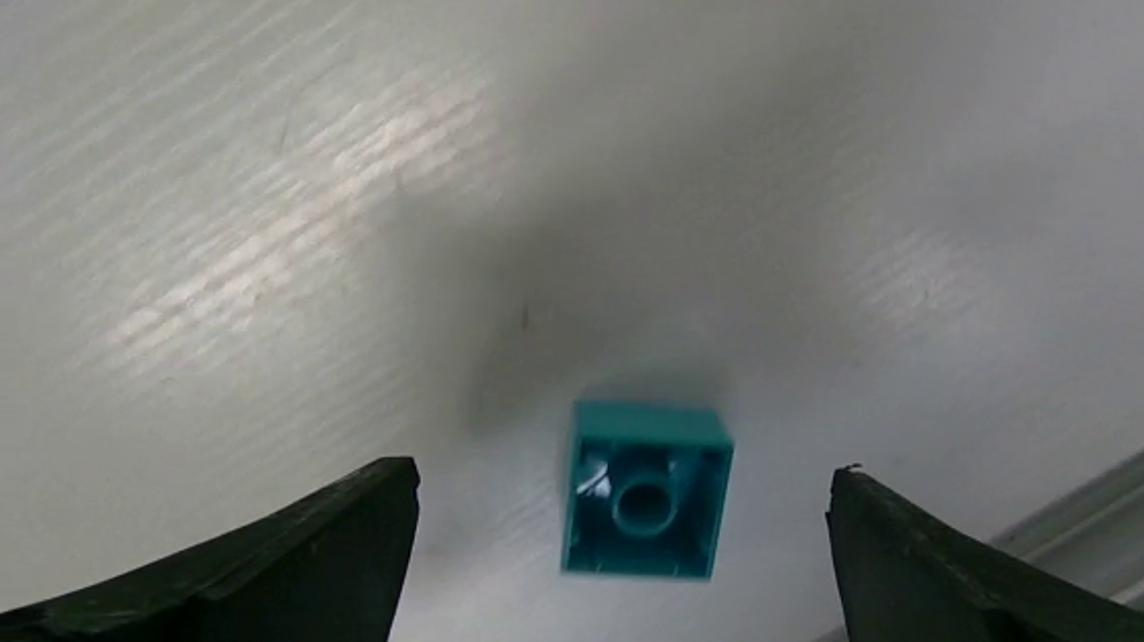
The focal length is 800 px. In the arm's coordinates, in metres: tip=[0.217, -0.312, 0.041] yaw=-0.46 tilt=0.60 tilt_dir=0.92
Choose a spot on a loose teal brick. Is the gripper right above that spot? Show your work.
Loose teal brick: at (647, 517)
Where the gripper would land: (613, 465)
Offset right in the image ~ 0.007 m
Offset up in the image ~ -0.011 m
Image right, in the arm's axes = (cos(yaw), sin(yaw)) = (cos(-0.46), sin(-0.46)) = (0.896, -0.444)
Image up, in the arm's axes = (-sin(yaw), cos(yaw)) = (0.444, 0.896)
Move = offset right * image right + offset up * image up = 0.007 * (0.896, -0.444) + (-0.011) * (0.444, 0.896) = (0.001, -0.013) m
New position = tip + move = (0.217, -0.312) + (0.001, -0.013) = (0.218, -0.325) m
Length of the move = sqrt(0.001**2 + (-0.013)**2) = 0.013 m
Lined up (within 0.02 m)? 0.013 < 0.02, so yes
